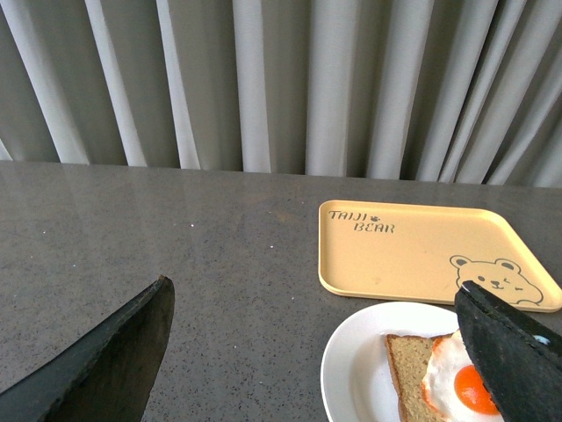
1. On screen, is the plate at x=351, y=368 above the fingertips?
No
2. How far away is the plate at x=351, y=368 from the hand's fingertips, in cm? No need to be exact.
Around 28 centimetres
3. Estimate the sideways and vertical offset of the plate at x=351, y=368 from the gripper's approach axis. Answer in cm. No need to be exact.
Right 6 centimetres / down 23 centimetres
